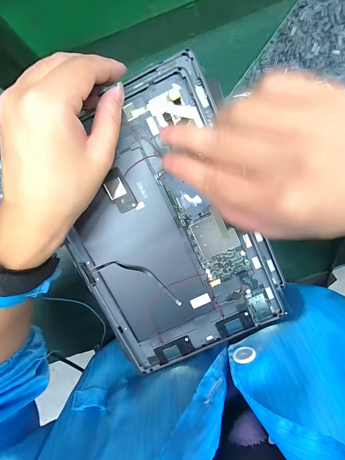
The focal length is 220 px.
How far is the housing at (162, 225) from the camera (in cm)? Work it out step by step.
Endpoints: (130, 78), (234, 339)
Actual span ≈ 28.0 cm
Span in the image = √((234 - 130)² + (339 - 78)²) = 281 px
Distance from the camera = focal length × actual span / span in the image = 220 × 28.0 / 281 = 21.9 cm
